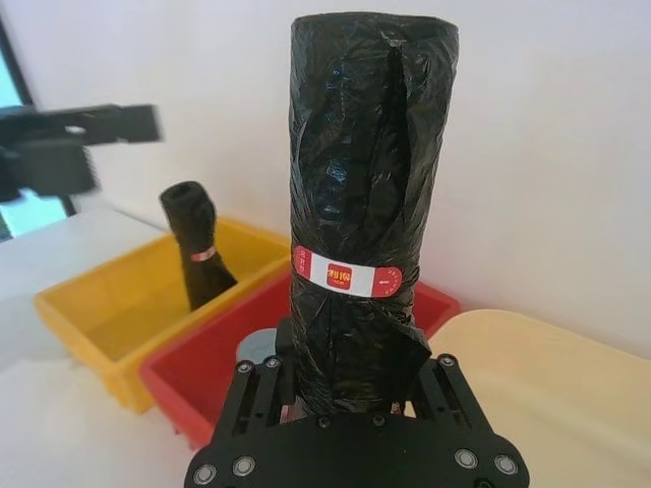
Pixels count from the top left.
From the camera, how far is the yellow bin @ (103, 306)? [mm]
approx. 475 mm
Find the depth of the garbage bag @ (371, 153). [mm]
approx. 97 mm
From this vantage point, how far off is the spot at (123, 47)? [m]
approx. 0.545 m
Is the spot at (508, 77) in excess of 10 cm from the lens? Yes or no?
yes
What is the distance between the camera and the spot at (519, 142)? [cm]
approx. 30.9 cm
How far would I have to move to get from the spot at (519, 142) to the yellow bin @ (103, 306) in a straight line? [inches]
approx. 18.7 in
